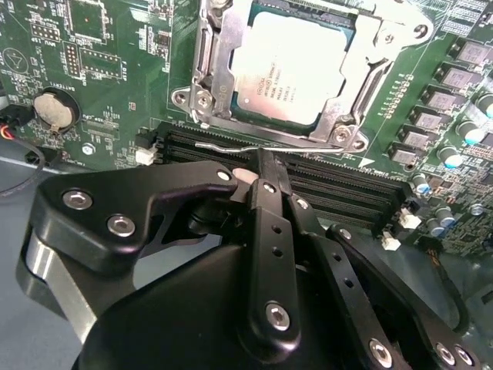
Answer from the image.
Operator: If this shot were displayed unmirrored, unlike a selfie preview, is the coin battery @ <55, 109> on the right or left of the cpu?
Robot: left
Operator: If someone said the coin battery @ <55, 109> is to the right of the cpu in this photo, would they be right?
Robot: no
